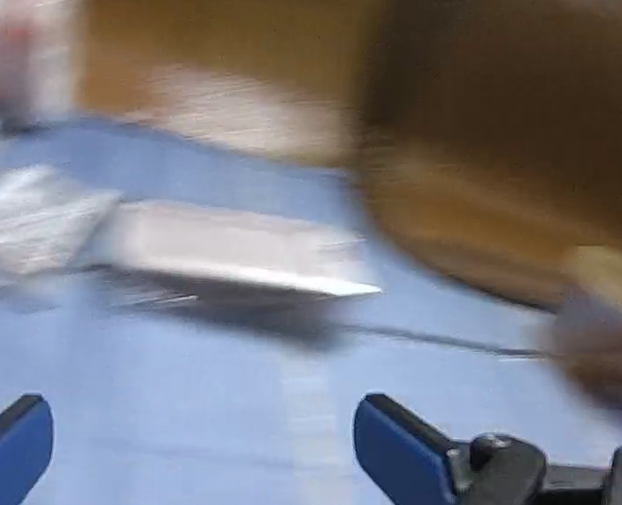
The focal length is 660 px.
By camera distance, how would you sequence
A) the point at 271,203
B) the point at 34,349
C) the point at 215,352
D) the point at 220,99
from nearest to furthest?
the point at 34,349, the point at 215,352, the point at 271,203, the point at 220,99

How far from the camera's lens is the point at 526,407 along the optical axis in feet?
0.975

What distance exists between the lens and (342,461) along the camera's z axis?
225 mm

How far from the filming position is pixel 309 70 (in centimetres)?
48.2

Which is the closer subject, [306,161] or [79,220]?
[79,220]

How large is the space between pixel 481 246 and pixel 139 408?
278mm

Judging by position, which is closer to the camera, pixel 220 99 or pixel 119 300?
pixel 119 300

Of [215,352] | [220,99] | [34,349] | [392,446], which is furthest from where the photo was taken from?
[220,99]

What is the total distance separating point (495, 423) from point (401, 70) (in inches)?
11.46

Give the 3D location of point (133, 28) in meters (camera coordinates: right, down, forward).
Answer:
(-0.121, -0.157, 0.430)

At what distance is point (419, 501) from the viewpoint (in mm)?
114

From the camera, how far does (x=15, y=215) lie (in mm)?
254

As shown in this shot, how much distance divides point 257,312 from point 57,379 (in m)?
0.097

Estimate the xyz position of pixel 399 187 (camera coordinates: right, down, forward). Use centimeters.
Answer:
(6.2, -4.5, 45.7)

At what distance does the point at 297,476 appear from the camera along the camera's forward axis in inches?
8.33

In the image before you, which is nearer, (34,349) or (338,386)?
(34,349)

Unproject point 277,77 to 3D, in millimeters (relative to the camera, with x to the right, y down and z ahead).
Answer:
(-23, -130, 478)

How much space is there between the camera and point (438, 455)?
109mm

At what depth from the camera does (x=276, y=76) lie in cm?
47.7

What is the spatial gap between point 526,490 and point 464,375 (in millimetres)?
219

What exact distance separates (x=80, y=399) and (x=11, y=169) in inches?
6.21

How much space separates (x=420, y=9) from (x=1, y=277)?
1.180 ft

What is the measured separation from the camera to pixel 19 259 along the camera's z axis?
0.231 metres
